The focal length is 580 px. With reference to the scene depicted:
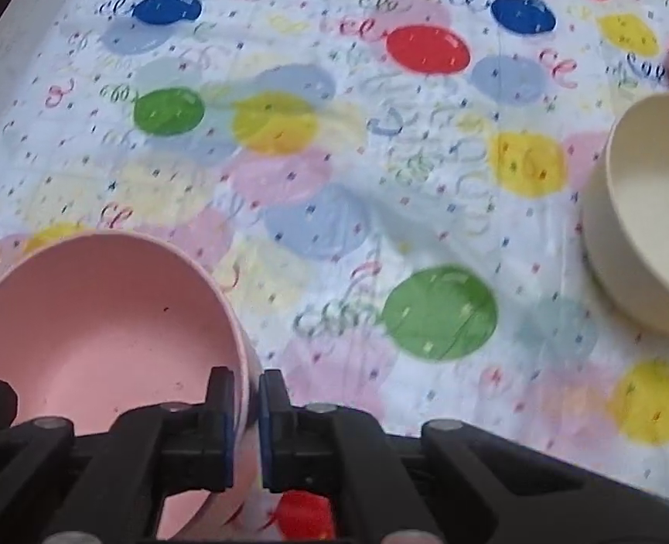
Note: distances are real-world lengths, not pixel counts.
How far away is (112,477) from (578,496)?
63 millimetres

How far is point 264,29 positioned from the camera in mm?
343

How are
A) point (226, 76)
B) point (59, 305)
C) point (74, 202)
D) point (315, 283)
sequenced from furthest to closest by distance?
point (226, 76) → point (74, 202) → point (315, 283) → point (59, 305)

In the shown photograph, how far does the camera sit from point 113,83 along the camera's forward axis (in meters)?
0.333

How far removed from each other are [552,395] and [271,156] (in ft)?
0.616

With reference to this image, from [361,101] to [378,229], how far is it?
8.0cm

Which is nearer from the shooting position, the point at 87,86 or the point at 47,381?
the point at 47,381

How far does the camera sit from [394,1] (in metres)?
0.346

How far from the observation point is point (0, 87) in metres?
0.342

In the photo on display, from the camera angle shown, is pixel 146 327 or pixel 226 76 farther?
pixel 226 76

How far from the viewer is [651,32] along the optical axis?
0.329 m

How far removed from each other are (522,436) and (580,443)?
0.029 metres

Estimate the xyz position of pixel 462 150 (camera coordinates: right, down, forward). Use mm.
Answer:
(70, -64, 300)

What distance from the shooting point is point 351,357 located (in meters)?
0.261

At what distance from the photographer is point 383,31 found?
1.101 ft

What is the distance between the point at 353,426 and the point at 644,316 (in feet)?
0.655

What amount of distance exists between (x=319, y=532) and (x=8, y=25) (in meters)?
0.418

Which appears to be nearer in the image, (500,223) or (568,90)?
(500,223)

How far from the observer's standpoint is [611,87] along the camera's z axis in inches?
12.28

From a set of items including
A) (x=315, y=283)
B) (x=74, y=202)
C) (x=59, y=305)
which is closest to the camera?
(x=59, y=305)

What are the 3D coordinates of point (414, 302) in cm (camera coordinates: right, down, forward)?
(3.8, 1.5, 26.9)

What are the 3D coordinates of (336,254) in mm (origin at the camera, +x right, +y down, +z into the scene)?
(1, -8, 281)

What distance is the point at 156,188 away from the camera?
30.0 cm
